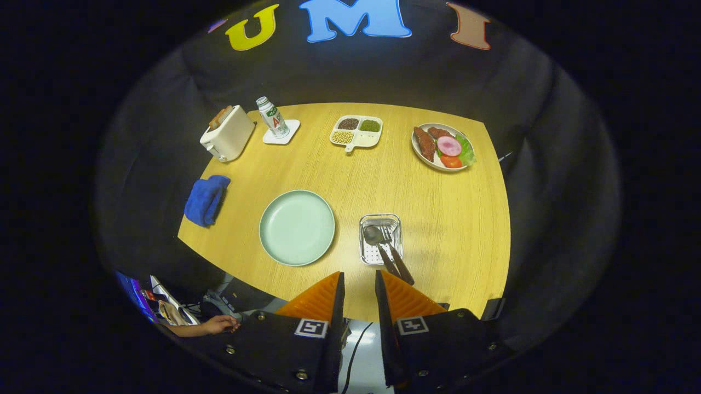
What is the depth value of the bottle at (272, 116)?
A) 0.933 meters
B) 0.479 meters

B

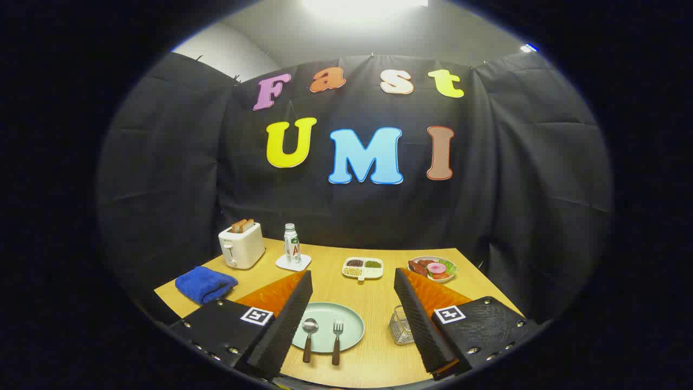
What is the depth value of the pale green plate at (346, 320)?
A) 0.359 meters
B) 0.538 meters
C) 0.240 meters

A

